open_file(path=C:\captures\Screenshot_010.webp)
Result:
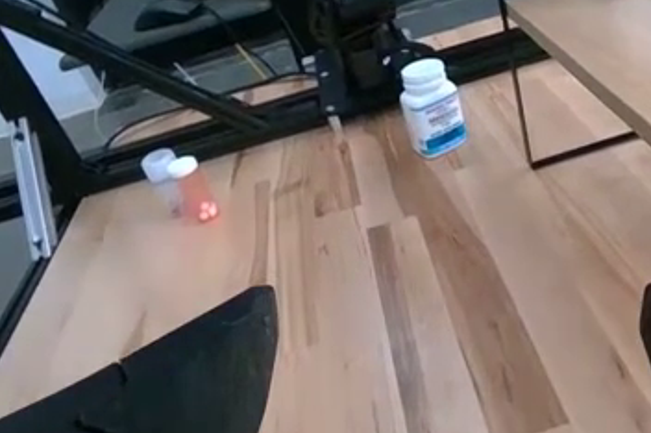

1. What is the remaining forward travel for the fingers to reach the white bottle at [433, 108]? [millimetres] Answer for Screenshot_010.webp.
Around 445 mm.
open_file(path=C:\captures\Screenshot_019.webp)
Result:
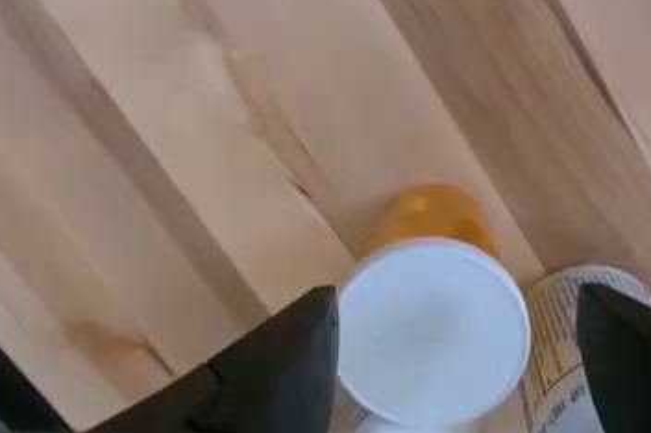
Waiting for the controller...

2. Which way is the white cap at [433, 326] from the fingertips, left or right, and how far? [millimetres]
Left: 6 mm.
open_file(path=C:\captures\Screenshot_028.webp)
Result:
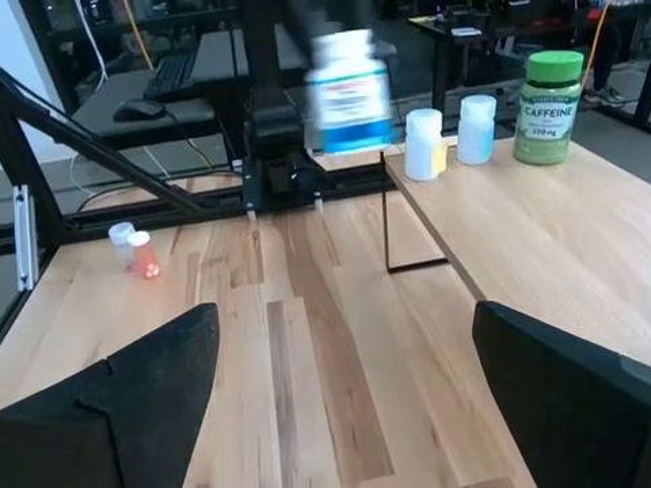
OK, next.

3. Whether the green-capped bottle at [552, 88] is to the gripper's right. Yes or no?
Yes.
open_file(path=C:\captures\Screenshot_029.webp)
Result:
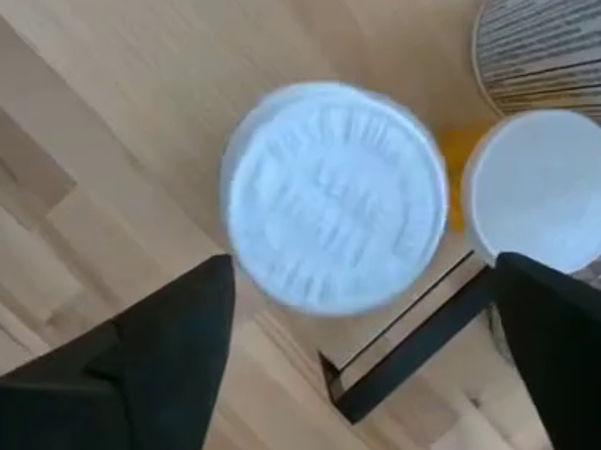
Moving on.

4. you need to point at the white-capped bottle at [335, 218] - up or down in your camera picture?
Up.
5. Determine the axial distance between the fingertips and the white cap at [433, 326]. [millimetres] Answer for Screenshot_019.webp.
Around 13 mm.
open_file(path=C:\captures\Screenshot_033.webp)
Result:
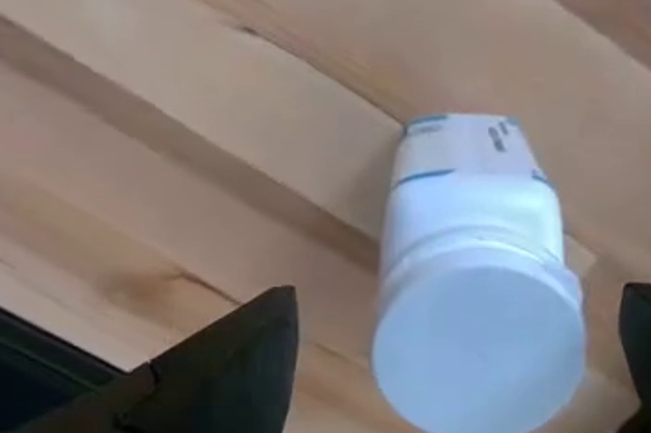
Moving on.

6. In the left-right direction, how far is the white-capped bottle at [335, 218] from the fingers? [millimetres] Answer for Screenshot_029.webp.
Left: 8 mm.
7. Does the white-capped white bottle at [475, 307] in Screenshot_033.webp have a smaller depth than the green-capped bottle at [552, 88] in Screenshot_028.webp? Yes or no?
Yes.
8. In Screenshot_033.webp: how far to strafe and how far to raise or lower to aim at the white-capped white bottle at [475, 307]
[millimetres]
Right: 1 mm, up: 3 mm.
